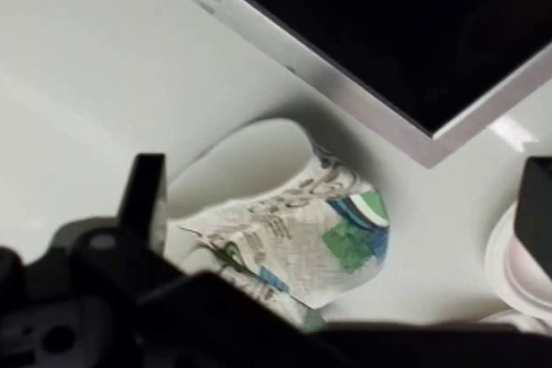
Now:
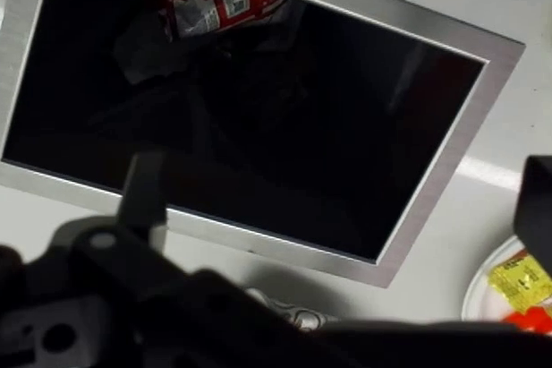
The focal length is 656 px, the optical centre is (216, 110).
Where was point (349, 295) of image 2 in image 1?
[386, 164]
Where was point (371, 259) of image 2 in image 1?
[429, 130]
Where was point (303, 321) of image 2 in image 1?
[340, 175]
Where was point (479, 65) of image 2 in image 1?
out of view
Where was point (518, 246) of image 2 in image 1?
out of view
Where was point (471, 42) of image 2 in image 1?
out of view
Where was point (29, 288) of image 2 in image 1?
on the gripper
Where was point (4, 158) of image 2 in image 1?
out of view
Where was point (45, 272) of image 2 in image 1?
on the gripper
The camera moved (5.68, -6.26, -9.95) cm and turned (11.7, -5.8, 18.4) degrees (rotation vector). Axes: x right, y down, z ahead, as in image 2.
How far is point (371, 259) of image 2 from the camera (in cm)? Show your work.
Same point in image 1: (429, 130)
Lens distortion: small
Corrected for the turn = (429, 130) rotated by (-11.7, 5.8, -18.4) degrees = (526, 184)
Disparity in x = 526 - 371 = 155 px
Pixels from centre = 526 - 216 = 310 px
Depth = (focal length * move right - pixels from centre * move ahead) / disparity = (656 * 5.68 - 310 * (-9.95)) / 155 = (3726.08 - (-3084.5)) / 155 = 6810.58 / 155 = 43.9 cm
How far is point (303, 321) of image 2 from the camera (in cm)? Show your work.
Same point in image 1: (340, 175)
Lens distortion: small
Corrected for the turn = (340, 175) rotated by (-11.7, 5.8, -18.4) degrees = (453, 259)
Disparity in x = 453 - 303 = 150 px
Pixels from centre = 453 - 216 = 237 px
Depth = (focal length * move right - pixels from centre * move ahead) / disparity = (656 * 5.68 - 237 * (-9.95)) / 150 = (3726.08 - (-2358.15)) / 150 = 6084.23 / 150 = 40.6 cm
